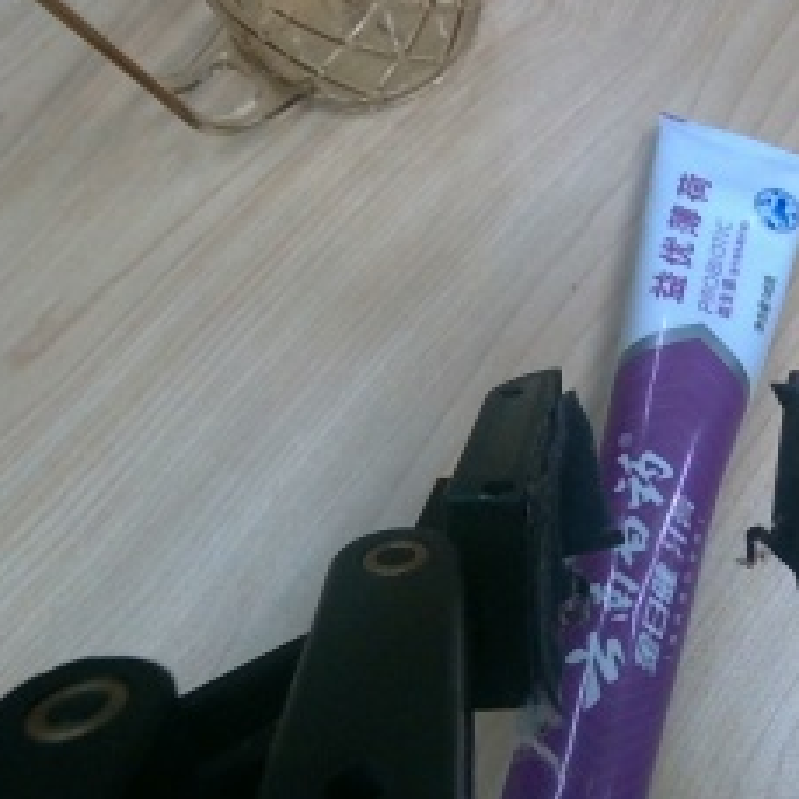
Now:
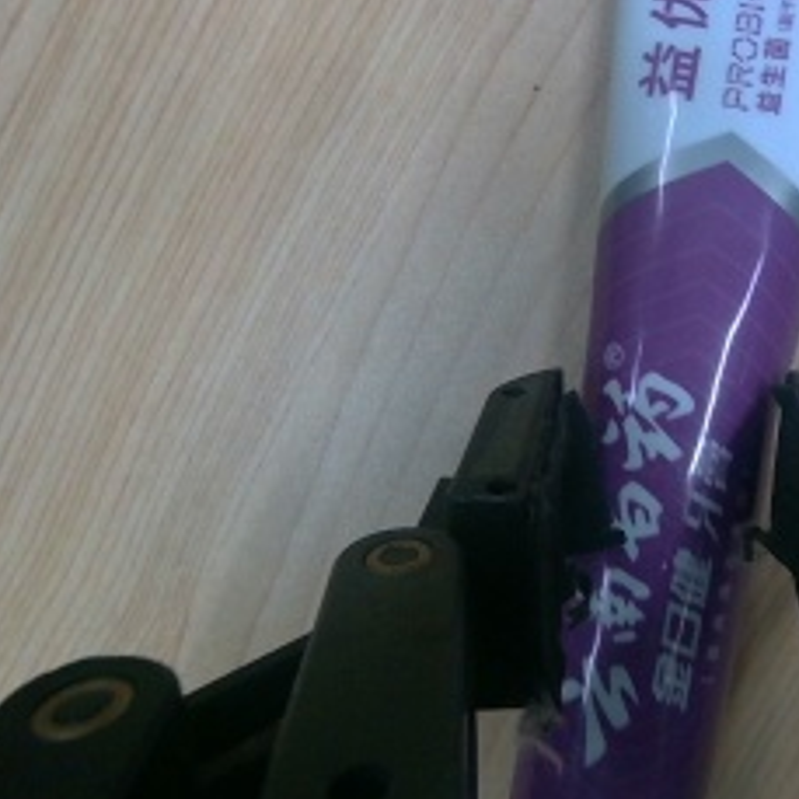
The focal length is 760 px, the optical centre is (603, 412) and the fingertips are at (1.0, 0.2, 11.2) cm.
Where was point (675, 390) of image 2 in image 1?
[662, 463]
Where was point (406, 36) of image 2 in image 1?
[493, 243]
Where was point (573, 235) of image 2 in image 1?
[592, 377]
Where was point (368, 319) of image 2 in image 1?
[435, 417]
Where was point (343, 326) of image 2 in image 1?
[417, 419]
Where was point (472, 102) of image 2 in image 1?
[531, 289]
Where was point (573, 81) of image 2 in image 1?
[599, 287]
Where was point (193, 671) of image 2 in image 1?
[207, 672]
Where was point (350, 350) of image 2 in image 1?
[418, 437]
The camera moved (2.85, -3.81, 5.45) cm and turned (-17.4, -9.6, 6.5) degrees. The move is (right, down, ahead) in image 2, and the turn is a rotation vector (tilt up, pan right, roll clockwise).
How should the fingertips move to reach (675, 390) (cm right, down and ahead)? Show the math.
Match in image 1: (662, 463)
Lens distortion: small
Corrected for the turn = (662, 463) rotated by (17.4, 9.6, -6.5) degrees = (789, 212)
Disparity in y = 212 - 390 = -178 px
Pixels from centre = 212 - 412 = -200 px
Depth = (focal length * move down - pixels from centre * move ahead) / disparity = (760 * (-3.81) - (-200) * 5.45) / (-178) = (-2895.6 - (-1090)) / (-178) = -1805.6 / (-178) = 10.1 cm
Right of the camera = (x - centre x) * depth / focal length = (675 - 603) * 10.1 / 760 = 1.0 cm
Down from the camera = (y - centre y) * depth / focal length = (390 - 412) * 10.1 / 760 = -0.3 cm
Offset = (right, down, depth) - fingertips = (1.0, -0.3, 10.1) - (1.0, 0.2, 11.2) = (0.0, -0.5, -1.1) cm
Would the fingertips close on that exact spot? yes
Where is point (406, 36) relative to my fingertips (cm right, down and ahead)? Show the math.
Match in image 1: (493, 243)
Lens distortion: small
Corrected for the turn = (493, 243) rotated by (17.4, 9.6, -6.5) degrees = (582, -13)
Disparity in x = 582 - 406 = 176 px
Pixels from centre = 582 - 603 = -21 px
Depth = (focal length * move right - pixels from centre * move ahead) / disparity = (760 * 2.85 - (-21) * 5.45) / 176 = (2166 - (-114.45)) / 176 = 2280.45 / 176 = 13.0 cm
Right of the camera = (x - centre x) * depth / focal length = (406 - 603) * 13.0 / 760 = -3.4 cm
Down from the camera = (y - centre y) * depth / focal length = (36 - 412) * 13.0 / 760 = -6.4 cm
Offset = (right, down, depth) - fingertips = (-3.4, -6.4, 13.0) - (1.0, 0.2, 11.2) = (-4.4, -6.6, 1.8) cm
Would the fingertips close on that exact spot? no
